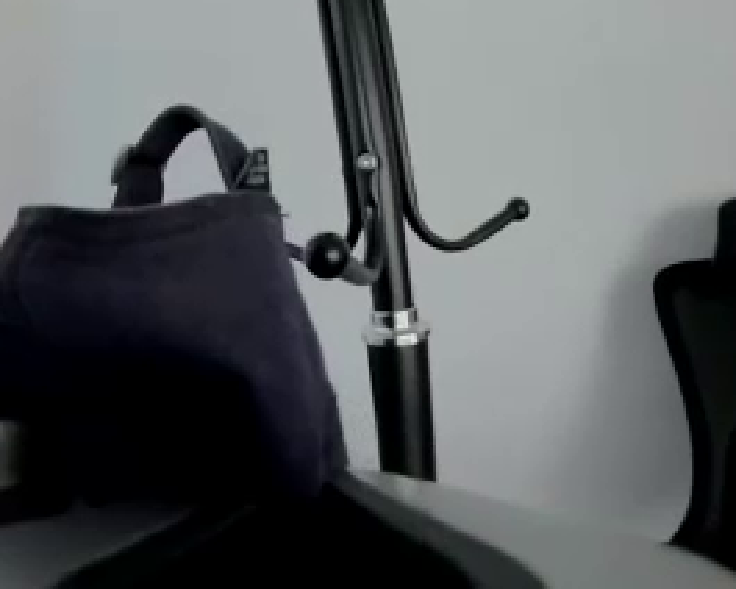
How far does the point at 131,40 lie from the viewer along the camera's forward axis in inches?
40.16

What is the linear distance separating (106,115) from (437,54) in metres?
1.017

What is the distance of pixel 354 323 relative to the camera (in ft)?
3.404

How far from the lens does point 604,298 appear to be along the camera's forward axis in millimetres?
846

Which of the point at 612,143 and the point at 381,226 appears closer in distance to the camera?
the point at 381,226

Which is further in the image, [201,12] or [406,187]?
[201,12]

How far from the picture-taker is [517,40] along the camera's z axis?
0.773 meters

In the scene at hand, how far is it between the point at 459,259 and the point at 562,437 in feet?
1.559

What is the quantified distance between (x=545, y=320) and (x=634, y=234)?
25.3 centimetres

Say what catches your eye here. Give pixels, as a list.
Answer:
- bag (137, 343)

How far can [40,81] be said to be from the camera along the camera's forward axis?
3.740ft

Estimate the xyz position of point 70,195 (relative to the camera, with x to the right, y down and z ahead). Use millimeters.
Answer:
(-1016, -332, 1193)

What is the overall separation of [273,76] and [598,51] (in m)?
0.736

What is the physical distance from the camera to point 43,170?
47.37 inches

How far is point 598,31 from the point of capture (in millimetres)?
724

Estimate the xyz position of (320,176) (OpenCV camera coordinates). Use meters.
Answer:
(-0.108, -0.280, 0.965)

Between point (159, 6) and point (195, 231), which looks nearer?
point (195, 231)

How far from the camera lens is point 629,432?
0.887m
